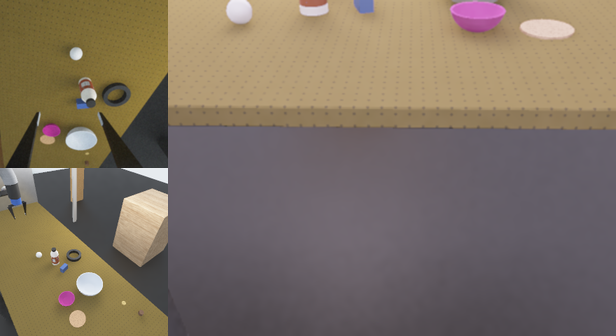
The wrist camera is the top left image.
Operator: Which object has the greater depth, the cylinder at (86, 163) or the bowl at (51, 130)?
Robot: cylinder
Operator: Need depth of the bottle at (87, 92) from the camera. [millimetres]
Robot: 416
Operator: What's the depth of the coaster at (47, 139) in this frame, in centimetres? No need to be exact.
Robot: 67
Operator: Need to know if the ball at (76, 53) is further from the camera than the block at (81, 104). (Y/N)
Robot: N.
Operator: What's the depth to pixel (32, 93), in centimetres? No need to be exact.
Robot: 50
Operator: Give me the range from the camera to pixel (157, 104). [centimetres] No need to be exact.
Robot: 160
